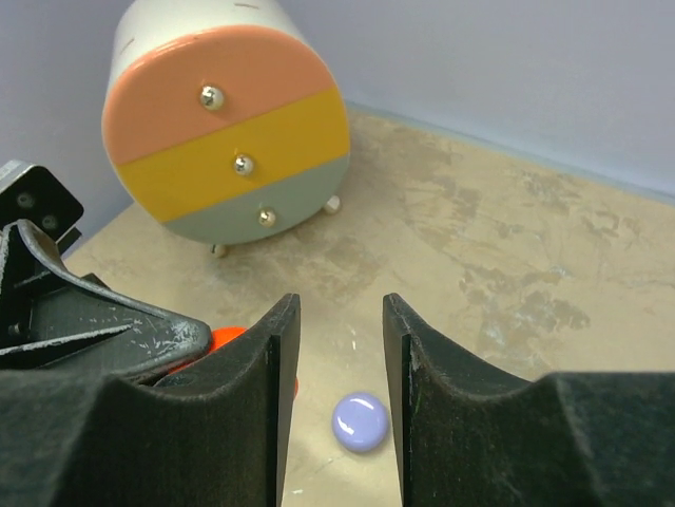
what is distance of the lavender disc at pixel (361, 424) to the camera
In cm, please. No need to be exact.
About 36 cm
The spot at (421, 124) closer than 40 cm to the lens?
No
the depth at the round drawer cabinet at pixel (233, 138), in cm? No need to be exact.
About 39 cm
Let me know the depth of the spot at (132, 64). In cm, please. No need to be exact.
About 33 cm
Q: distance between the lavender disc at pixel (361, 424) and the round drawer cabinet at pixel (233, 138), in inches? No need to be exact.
About 11 in
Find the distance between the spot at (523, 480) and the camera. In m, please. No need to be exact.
About 0.04 m
